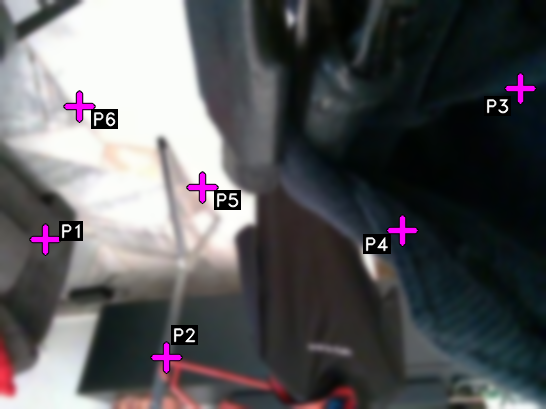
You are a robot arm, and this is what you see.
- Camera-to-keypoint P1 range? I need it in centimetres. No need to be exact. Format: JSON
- {"answer_cm": 106}
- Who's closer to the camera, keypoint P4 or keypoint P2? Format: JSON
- {"answer": "keypoint P4"}
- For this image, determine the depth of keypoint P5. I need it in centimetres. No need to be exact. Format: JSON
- {"answer_cm": 117}
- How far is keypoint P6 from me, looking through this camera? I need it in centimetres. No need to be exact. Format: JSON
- {"answer_cm": 92}
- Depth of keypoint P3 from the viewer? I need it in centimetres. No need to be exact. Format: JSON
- {"answer_cm": 7}
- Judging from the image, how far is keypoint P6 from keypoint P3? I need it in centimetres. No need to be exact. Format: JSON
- {"answer_cm": 106}
